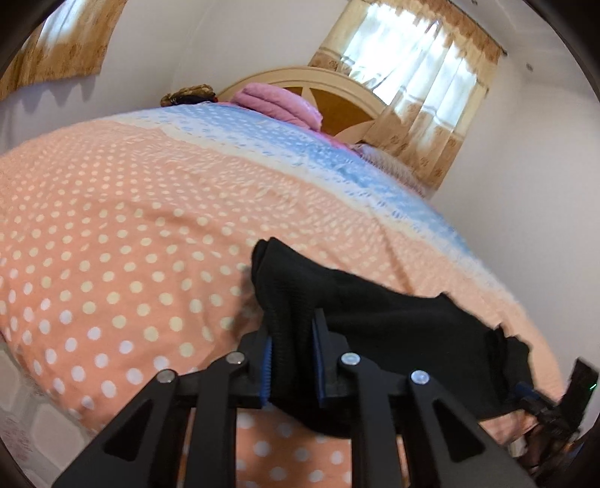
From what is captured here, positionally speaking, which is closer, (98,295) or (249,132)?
(98,295)

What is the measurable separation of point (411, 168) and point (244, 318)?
6.736 ft

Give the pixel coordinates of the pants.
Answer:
[394, 311]

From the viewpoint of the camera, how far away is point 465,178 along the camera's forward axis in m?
1.712

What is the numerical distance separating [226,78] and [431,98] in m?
1.717

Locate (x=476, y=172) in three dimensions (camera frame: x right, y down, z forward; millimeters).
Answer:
(1856, -855, 1645)

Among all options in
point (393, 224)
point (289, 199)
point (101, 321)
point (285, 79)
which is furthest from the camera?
point (285, 79)

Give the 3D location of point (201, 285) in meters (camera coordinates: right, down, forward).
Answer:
(-0.066, 0.020, 0.156)

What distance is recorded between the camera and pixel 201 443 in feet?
0.129

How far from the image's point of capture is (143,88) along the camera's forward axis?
1.087 meters

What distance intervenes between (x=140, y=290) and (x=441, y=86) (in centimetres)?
228.5

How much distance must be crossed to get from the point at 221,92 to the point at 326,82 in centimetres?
85.5

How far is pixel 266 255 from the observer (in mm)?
148

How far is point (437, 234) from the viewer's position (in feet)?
2.286

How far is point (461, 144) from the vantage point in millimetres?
1520

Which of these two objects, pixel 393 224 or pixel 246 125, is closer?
pixel 393 224

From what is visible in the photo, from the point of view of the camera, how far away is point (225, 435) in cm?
4.4

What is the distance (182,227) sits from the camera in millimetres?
189
